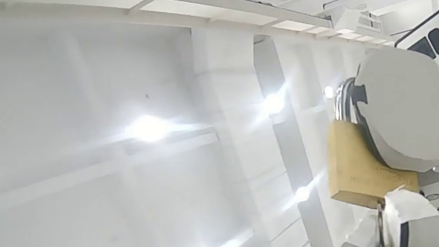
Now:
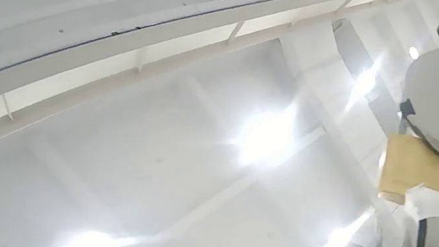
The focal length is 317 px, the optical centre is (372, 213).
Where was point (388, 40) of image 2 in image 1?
[306, 73]
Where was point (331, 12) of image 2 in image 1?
[256, 25]
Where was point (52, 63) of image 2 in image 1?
out of view
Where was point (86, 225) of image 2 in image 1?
out of view
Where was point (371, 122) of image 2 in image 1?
[271, 144]
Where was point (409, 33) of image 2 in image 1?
[328, 73]
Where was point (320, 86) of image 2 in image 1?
[226, 93]
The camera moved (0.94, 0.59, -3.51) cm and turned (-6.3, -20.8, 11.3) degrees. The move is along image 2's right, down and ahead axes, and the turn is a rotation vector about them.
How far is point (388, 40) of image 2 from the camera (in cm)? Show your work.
Match in image 1: (306, 73)
Lens distortion: small
Without the rotation = (306, 73) rotated by (6.3, 20.8, -11.3) degrees = (391, 38)
Disparity in x = 391 - 388 = 3 px, too small to triangulate
Estimated depth ≈ 459.8 cm
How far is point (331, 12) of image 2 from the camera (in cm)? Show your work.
Match in image 1: (256, 25)
Lens distortion: too large to triangulate
Estimated depth ≈ 397.8 cm
